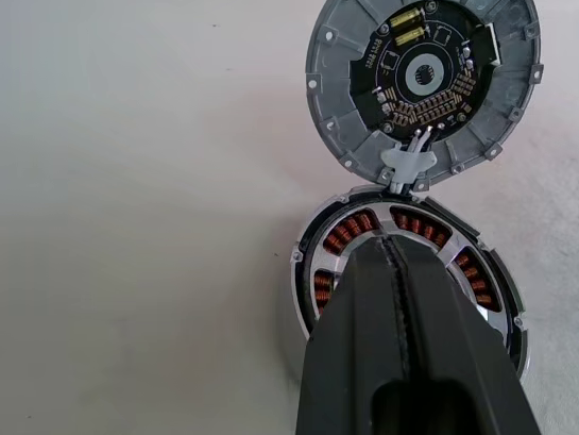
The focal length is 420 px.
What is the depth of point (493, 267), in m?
0.150
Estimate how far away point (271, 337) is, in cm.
13.6
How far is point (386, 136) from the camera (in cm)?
14.7
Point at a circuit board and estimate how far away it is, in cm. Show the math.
Pixel: (423, 71)
Opposite edges: (384, 132), (465, 11)
Span in the image = √((465 - 384)² + (132 - 11)²) = 146 px
Real span ≈ 4.5 cm
Distance from the camera = focal length · real span / span in the image = 420 · 4.5 / 146 = 12.9 cm
